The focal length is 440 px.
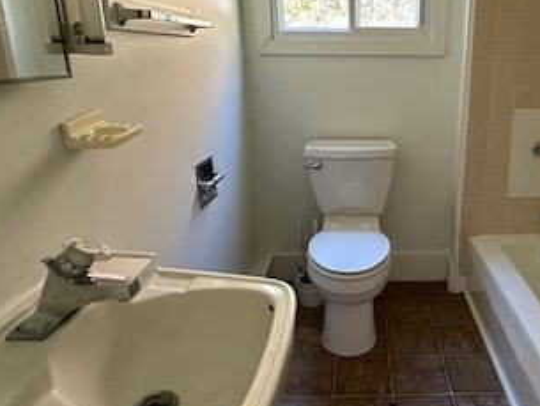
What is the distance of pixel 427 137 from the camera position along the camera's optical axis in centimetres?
219

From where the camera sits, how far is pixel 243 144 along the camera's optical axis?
7.52ft

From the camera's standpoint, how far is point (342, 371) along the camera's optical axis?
186cm

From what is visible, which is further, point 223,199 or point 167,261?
point 223,199

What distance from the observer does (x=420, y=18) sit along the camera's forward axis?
2.06 metres

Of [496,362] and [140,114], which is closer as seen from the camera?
[140,114]

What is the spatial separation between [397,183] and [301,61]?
80 centimetres

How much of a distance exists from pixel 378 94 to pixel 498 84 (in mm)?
598

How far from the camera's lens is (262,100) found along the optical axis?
7.61 ft

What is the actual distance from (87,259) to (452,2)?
1939mm

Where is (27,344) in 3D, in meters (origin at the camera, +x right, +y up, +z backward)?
(-0.36, -0.22, -0.83)

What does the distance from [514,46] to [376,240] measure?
1.08 meters

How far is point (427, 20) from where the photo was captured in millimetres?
2041

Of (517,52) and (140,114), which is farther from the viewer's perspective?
(517,52)

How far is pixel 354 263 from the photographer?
178 cm

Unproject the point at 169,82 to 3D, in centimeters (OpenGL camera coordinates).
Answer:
(-28, 37, -147)

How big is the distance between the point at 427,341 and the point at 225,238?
39.7 inches

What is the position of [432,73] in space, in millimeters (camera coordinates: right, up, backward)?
(818, 653, -2088)

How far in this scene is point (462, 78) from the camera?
6.48ft

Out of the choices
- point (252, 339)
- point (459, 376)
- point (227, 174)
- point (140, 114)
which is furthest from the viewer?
point (227, 174)

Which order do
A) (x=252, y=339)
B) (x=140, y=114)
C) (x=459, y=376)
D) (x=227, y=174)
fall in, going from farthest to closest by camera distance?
(x=227, y=174), (x=459, y=376), (x=140, y=114), (x=252, y=339)

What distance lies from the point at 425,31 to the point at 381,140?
589mm

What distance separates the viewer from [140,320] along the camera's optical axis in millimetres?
978
